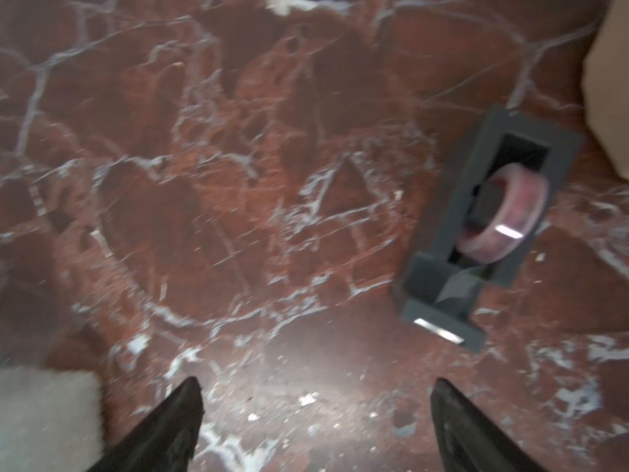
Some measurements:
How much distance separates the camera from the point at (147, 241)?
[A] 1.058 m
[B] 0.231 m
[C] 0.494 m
B
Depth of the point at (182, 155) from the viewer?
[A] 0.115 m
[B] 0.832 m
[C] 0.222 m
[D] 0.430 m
C
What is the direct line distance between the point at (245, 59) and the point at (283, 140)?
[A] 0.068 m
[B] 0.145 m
A
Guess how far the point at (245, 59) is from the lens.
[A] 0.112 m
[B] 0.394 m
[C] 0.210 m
C
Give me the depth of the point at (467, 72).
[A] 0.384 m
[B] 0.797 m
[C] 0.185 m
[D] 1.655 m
C
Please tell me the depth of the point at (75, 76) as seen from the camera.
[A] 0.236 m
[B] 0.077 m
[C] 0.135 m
A
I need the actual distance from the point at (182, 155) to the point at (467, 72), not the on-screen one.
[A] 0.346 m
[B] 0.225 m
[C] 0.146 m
B
